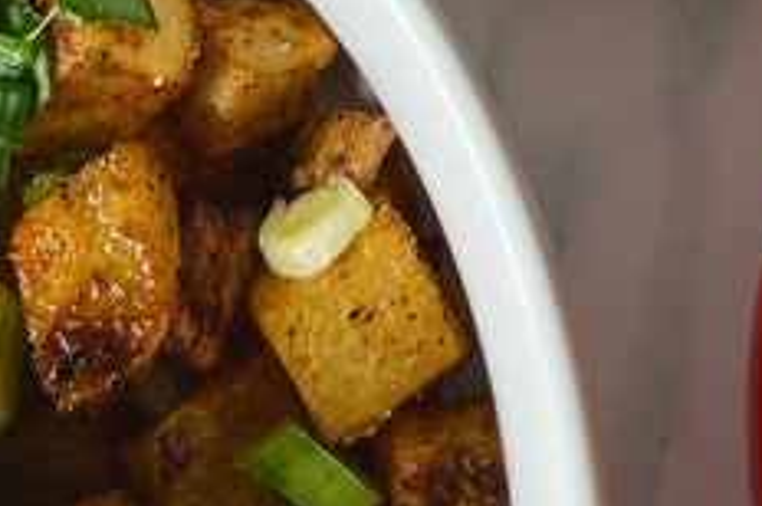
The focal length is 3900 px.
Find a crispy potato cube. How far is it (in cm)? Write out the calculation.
Position in the image: (100, 274)
Edges: (73, 412), (123, 142)
Size in the image = sqrt((123 - 73)**2 + (412 - 142)**2) = 275 px
Real size ~ 2.6 cm
Distance = focal length * real size / size in the image = 3900 * 2.6 / 275 = 36.9 cm
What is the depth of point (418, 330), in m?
0.38
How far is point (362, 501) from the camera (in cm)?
37.4
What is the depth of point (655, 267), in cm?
40.9
